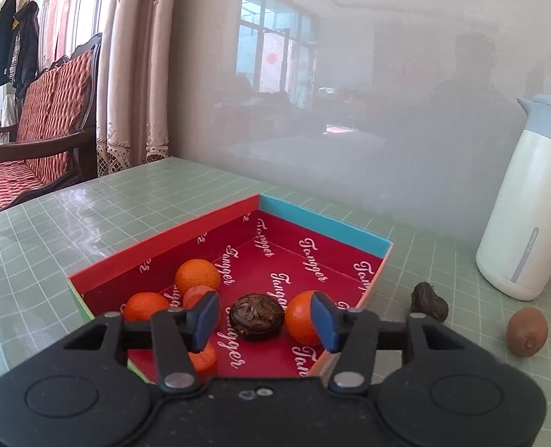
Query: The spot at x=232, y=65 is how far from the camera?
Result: 55.1 cm
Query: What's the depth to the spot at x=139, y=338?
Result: 8.0 cm
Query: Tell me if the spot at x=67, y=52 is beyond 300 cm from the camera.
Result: no
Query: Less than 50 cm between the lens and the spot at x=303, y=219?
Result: yes
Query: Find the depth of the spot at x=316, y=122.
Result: 49.5 cm
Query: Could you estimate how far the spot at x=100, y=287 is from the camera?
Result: 18.7 cm
